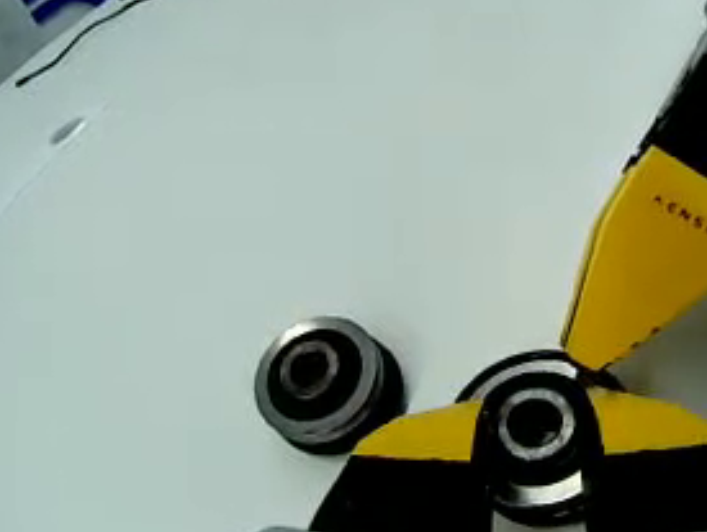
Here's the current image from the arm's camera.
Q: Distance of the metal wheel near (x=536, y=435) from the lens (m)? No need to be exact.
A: 0.13
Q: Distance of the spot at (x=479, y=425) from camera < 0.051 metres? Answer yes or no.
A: No
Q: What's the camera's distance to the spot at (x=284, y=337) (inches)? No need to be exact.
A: 7
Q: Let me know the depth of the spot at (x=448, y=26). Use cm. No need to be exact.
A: 32
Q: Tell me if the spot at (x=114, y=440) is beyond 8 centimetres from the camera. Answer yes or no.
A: Yes
